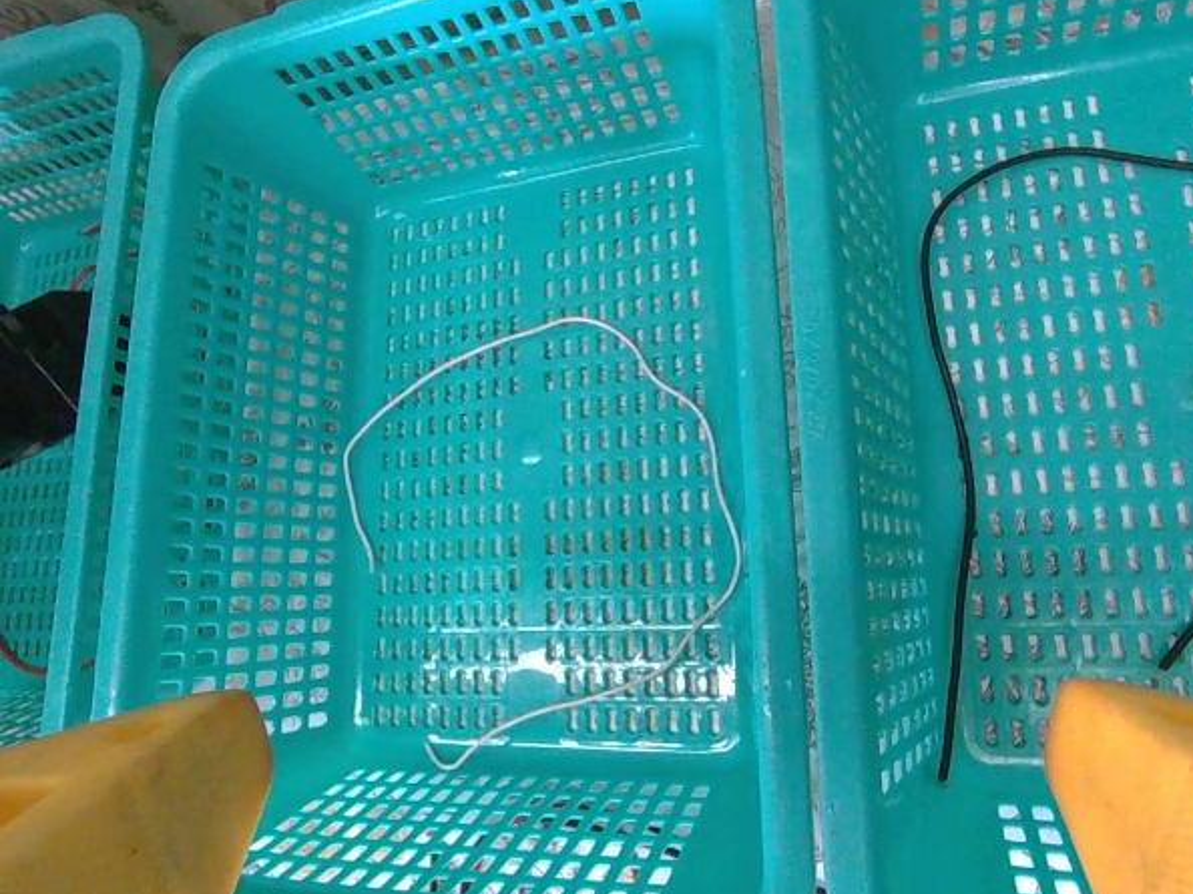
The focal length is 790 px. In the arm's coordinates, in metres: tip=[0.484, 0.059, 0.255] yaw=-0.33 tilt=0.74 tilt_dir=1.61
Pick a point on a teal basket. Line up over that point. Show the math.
Teal basket: at (1109, 294)
Spot straight below the gripper: (807, 663)
Offset right in the image ≈ 0.113 m
Offset up in the image ≈ 0.131 m
Image right, in the arm's axes = (cos(yaw), sin(yaw)) = (cos(-0.33), sin(-0.33)) = (0.946, -0.324)
Image up, in the arm's axes = (-sin(yaw), cos(yaw)) = (0.324, 0.946)
Move = offset right × image right + offset up × image up = 0.113 × (0.946, -0.324) + 0.131 × (0.324, 0.946) = (0.149, 0.087) m
Goal = tip + move = (0.484, 0.059) + (0.149, 0.087) = (0.633, 0.146) m
Distance to move = √(0.149² + 0.087²) = 0.173 m
Lined up to begin with (within 0.02 m)? 0.173 ≥ 0.02, so no
